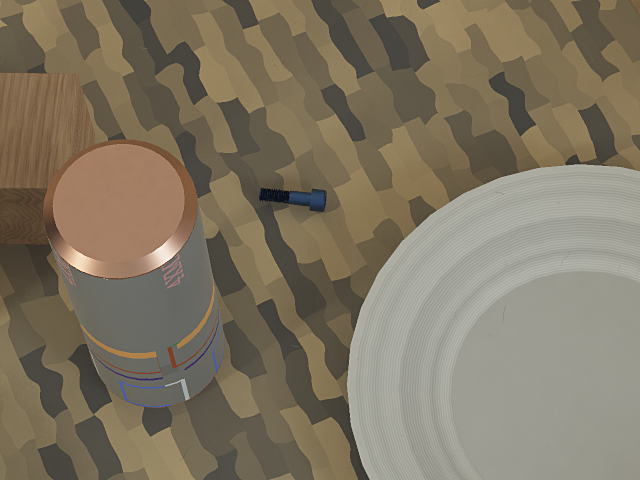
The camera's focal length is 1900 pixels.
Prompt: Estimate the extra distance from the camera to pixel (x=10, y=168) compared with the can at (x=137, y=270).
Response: approx. 10.7 centimetres

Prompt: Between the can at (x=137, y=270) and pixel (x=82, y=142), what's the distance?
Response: approx. 15.3 centimetres

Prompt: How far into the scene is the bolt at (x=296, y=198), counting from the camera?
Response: approx. 78.7 centimetres

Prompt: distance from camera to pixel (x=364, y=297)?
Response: approx. 77.5 centimetres

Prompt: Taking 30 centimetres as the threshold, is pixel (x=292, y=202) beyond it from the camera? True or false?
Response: true

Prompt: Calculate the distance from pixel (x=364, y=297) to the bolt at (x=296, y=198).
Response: approx. 5.1 centimetres

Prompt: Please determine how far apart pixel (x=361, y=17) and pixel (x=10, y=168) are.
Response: approx. 17.8 centimetres

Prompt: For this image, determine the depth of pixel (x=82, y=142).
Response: approx. 77.9 centimetres

